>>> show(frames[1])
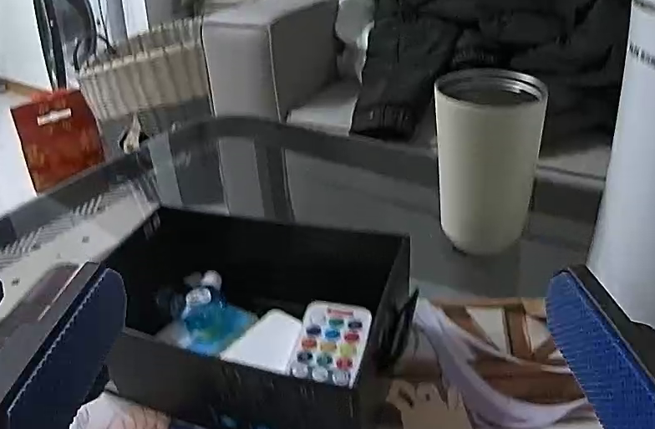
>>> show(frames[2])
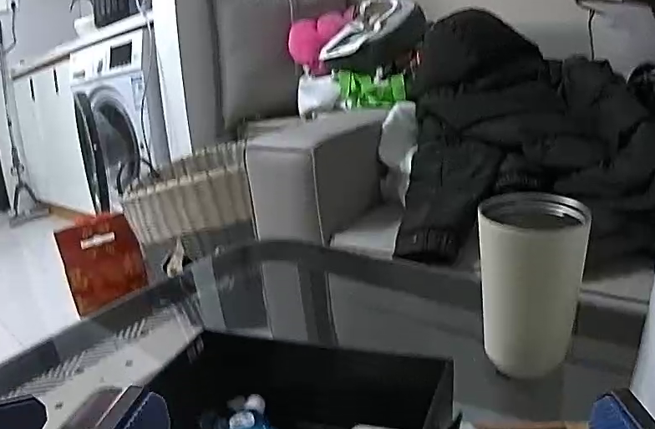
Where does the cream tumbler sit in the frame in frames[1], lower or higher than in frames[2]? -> Higher
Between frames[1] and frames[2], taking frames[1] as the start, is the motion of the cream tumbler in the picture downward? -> Yes
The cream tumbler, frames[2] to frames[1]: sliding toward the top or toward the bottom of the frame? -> Toward the top
